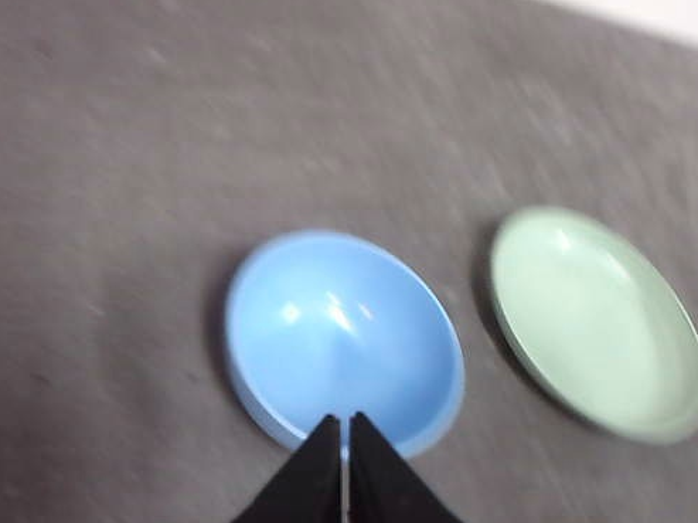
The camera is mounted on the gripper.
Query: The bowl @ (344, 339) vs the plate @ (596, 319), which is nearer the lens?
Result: The bowl is in front.
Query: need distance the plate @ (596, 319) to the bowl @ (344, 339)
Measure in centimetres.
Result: 23.8cm
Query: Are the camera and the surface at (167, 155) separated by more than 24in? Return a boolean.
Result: False
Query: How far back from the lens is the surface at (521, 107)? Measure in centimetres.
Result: I'd estimate 67.5cm.
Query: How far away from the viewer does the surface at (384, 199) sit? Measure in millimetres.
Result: About 501mm.
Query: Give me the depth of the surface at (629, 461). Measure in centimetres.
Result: Estimated at 45.3cm.
